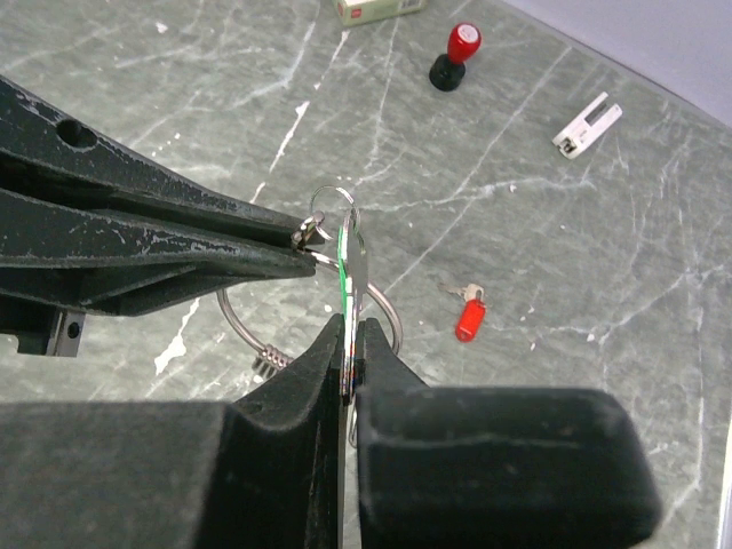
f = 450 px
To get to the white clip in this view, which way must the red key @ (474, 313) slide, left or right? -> right
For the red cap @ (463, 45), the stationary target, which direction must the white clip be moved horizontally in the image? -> left
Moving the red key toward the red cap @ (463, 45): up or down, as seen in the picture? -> up
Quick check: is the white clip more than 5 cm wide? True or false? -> False
